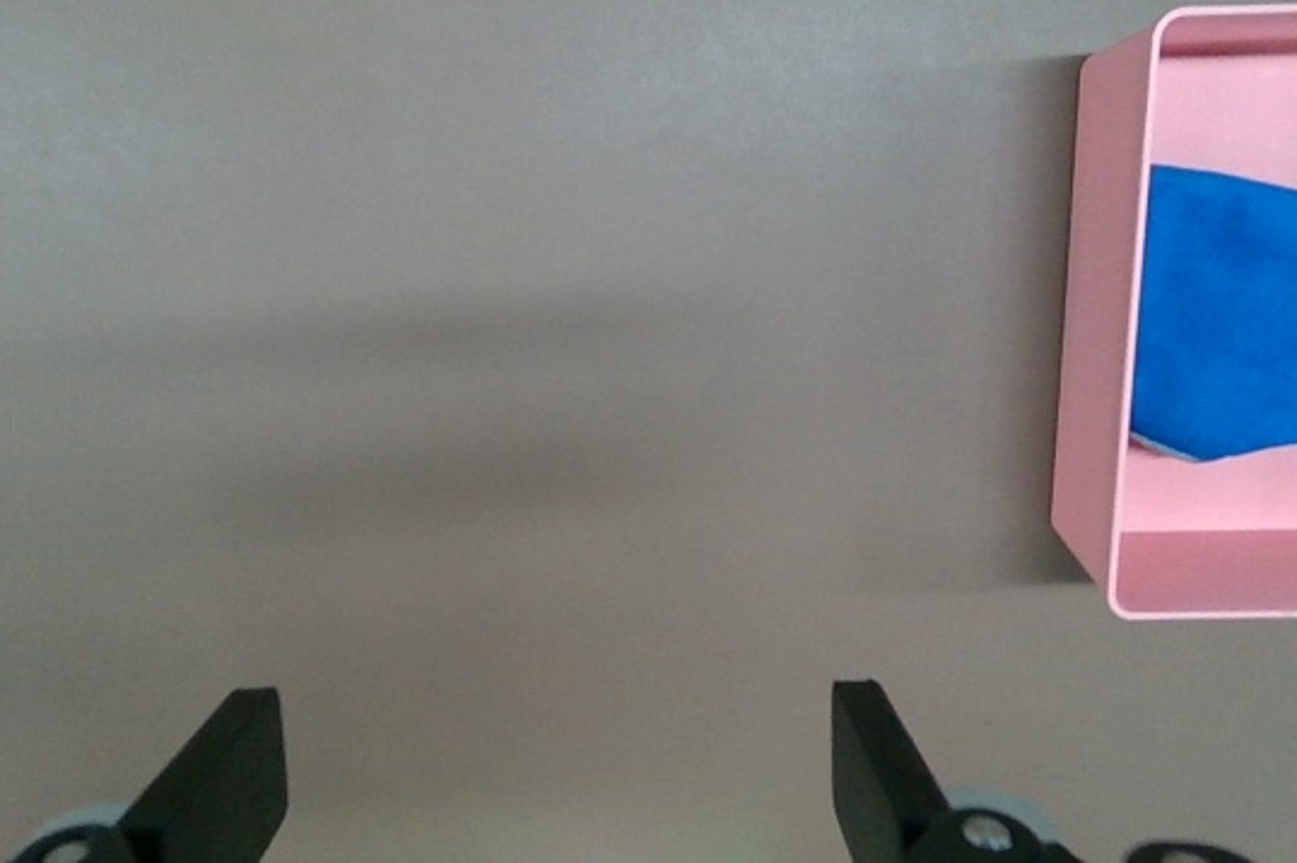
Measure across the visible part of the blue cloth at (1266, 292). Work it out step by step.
Actual size ≈ 15.4 cm
Endpoints: (1258, 448), (1273, 186)
Apparent size = √((1273 - 1258)² + (448 - 186)²) = 262 px
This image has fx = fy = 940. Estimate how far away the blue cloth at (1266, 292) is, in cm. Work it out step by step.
Depth = focal length · actual size / apparent size = 940 · 15.4 / 262 = 55.3 cm
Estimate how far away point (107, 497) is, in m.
0.634
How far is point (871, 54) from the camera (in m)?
0.553
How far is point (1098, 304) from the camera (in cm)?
52.9
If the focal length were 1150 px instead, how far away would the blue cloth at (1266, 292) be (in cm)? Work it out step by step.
Depth = focal length · actual size / apparent size = 1150 · 15.4 / 262 = 67.6 cm
